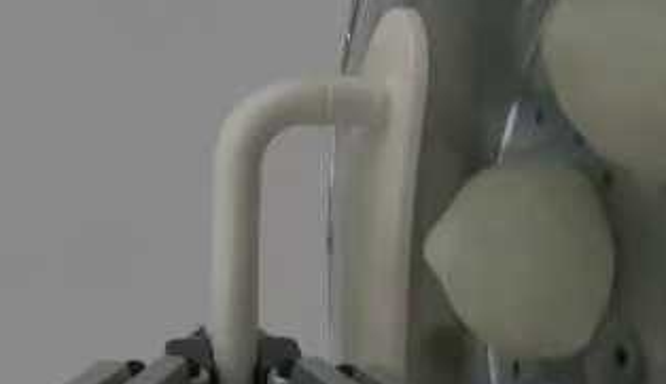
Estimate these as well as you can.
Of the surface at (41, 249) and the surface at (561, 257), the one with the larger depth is the surface at (41, 249).
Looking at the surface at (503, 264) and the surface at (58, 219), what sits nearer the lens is the surface at (503, 264).
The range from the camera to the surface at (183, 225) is 21.1 in.
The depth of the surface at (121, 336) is 21.5 in.
